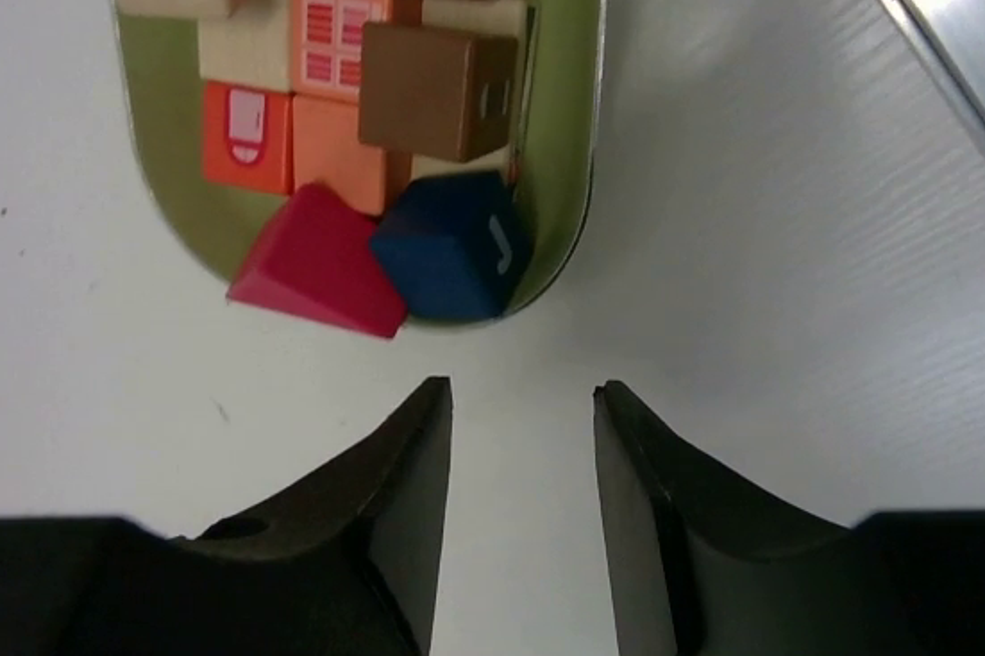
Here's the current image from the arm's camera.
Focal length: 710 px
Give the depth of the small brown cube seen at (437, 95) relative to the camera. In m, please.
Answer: 0.165 m
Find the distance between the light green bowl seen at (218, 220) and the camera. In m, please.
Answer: 0.222 m
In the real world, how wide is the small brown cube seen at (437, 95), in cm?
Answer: 3.8 cm
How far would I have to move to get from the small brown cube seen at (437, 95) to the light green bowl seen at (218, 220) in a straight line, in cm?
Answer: 9.9 cm
